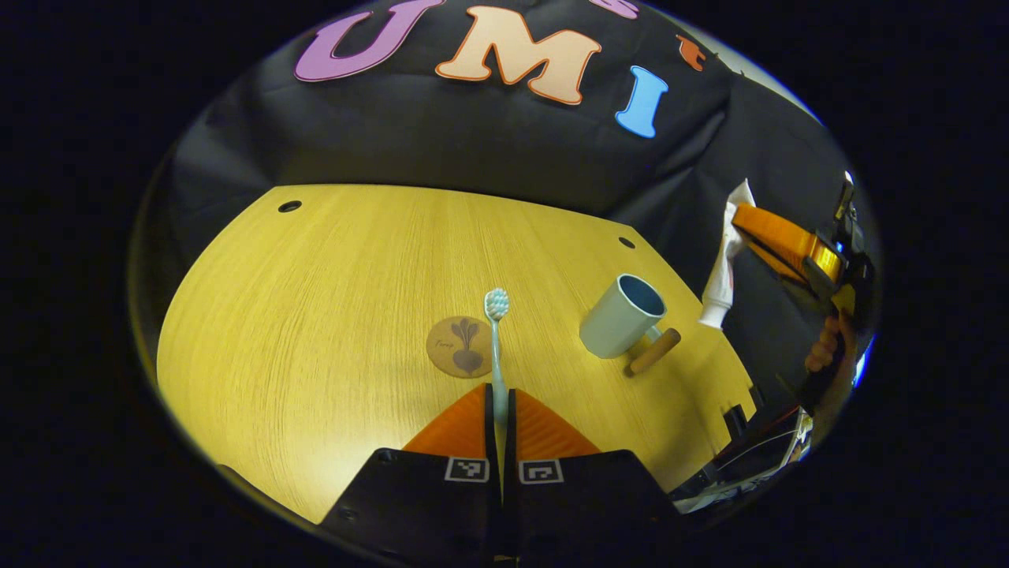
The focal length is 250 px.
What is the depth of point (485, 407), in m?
0.12
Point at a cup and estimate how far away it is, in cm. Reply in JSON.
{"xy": [623, 315], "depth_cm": 25.7}
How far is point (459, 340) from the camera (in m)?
0.27
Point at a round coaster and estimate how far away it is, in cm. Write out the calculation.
Position in the image: (459, 347)
Endpoints: (426, 347), (490, 347)
Apparent span = 490 - 426 = 64 px
Real span ≈ 6.9 cm
Distance from the camera = focal length × real span / apparent span = 250 × 6.9 / 64 = 27.0 cm
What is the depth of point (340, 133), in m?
0.36
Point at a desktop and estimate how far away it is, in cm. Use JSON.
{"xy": [316, 315], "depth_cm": 22.6}
